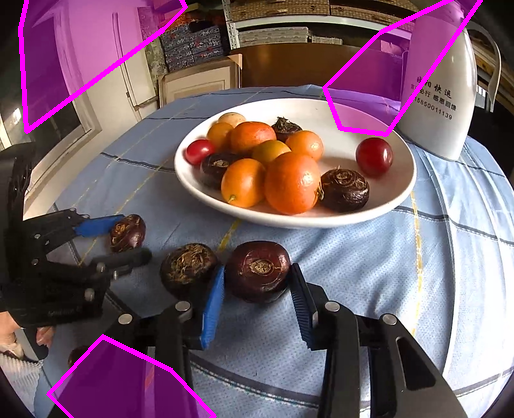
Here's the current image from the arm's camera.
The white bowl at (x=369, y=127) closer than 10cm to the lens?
nope
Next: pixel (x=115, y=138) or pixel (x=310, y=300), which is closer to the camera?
pixel (x=310, y=300)
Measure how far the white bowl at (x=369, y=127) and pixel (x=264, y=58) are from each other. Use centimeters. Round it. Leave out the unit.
98
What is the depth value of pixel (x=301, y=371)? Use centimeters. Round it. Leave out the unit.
9
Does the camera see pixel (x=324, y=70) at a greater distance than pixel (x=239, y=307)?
yep
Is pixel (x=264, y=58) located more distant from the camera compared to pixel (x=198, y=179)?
yep
